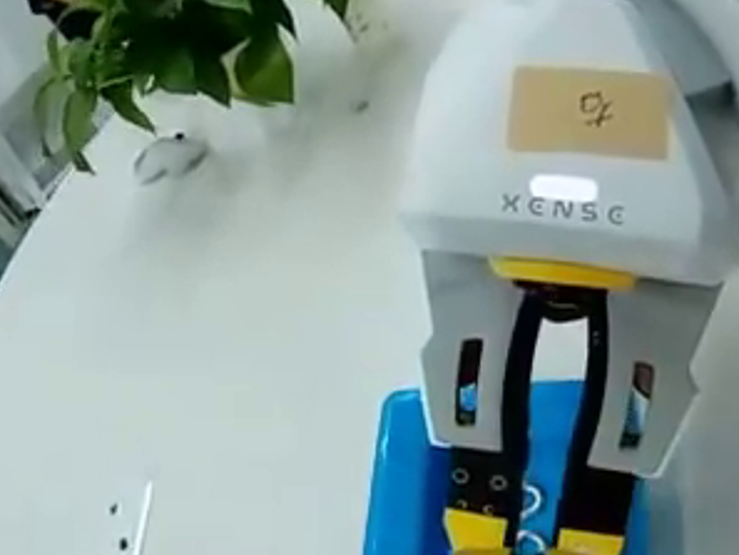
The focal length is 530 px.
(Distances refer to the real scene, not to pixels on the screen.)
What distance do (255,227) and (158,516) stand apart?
0.890 ft

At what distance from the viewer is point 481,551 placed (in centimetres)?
10.8

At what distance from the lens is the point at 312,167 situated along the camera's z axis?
1.729 ft

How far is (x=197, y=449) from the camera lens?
1.165 ft

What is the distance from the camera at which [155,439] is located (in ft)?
1.246

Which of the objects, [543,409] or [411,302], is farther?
[411,302]

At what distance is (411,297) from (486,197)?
285 millimetres

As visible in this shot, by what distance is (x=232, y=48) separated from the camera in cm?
49.2

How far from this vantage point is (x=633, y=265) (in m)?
0.076

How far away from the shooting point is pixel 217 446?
349mm

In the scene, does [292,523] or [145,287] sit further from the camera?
[145,287]

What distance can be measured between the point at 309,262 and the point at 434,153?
351mm

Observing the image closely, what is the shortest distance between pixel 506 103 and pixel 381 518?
0.650 feet

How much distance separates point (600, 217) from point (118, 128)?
108.3cm

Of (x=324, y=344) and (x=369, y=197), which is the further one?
(x=369, y=197)

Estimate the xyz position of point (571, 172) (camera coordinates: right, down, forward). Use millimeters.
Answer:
(30, -16, 74)

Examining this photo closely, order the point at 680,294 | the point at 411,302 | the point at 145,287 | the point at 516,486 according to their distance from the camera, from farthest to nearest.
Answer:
the point at 145,287 → the point at 411,302 → the point at 516,486 → the point at 680,294

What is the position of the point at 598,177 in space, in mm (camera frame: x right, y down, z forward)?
(34, -16, 73)

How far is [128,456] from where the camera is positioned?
38.1 centimetres

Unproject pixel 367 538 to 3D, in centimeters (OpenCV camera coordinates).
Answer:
(-0.7, 11.4, 21.4)

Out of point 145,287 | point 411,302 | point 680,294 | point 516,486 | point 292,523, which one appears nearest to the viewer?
point 680,294

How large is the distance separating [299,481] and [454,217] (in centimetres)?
26.6

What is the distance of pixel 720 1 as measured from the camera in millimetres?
65
